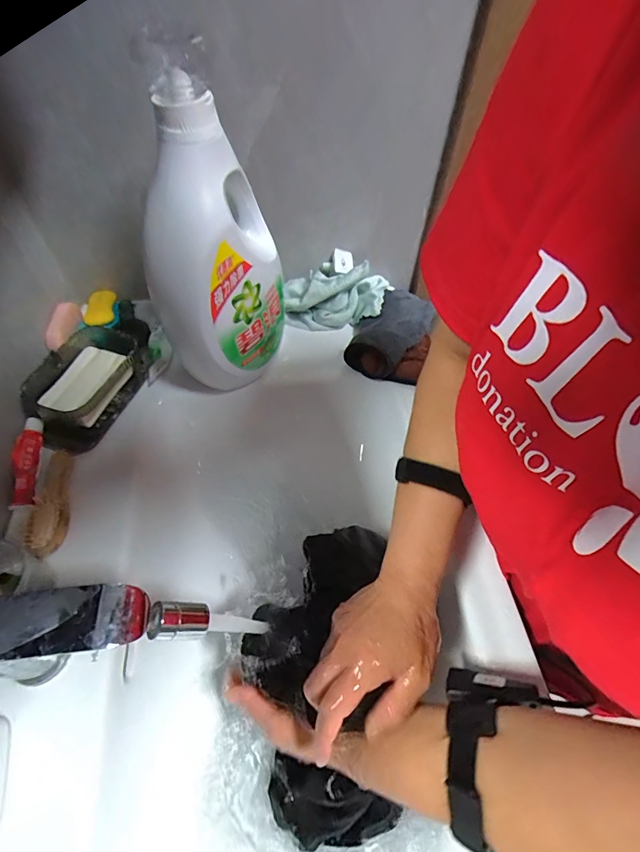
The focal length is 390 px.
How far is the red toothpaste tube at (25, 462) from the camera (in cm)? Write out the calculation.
Edge pixels: (32, 417), (18, 506)
Real span ≈ 10.4 cm
Span in pixels = √((32 − 18)² + (506 − 417)²) = 90 px
Distance from the camera = focal length × real span / span in pixels = 390 × 10.4 / 90 = 45.1 cm
